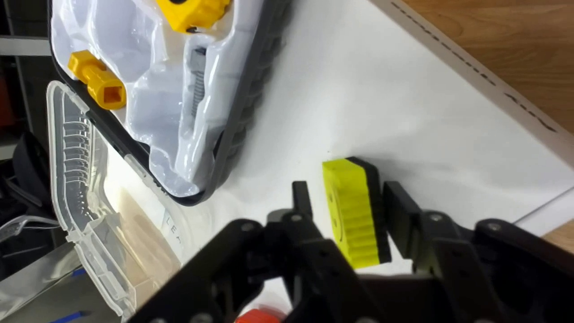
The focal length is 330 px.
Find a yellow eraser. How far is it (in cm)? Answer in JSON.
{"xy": [352, 211], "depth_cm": 16.4}
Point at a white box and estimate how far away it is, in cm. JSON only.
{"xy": [417, 111], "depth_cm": 16.7}
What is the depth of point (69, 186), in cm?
49.1
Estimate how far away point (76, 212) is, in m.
0.51
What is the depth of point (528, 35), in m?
0.22
